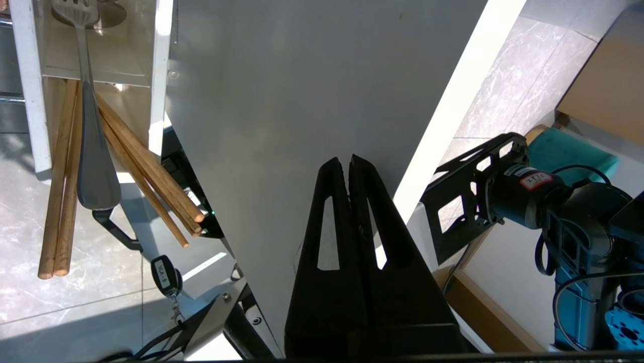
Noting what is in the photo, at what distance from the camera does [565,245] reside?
15.13 inches

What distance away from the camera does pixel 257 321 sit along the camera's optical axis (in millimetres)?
393

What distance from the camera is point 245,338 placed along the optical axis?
376 millimetres

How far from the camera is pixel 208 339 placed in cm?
36.4

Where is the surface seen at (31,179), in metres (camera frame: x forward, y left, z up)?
(0.728, 0.652, 0.010)

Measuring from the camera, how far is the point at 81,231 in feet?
2.77

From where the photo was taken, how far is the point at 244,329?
1.249 feet

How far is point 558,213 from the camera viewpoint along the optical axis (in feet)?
1.25

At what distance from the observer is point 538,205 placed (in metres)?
0.40
